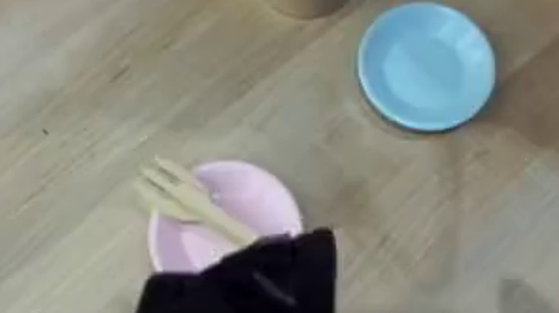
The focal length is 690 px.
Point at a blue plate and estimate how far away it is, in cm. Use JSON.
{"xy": [425, 63], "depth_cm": 40.0}
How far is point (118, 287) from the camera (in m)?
0.36
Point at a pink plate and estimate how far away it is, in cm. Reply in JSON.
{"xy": [254, 197], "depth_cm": 36.8}
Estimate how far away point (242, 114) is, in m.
0.39
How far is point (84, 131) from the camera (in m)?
0.38
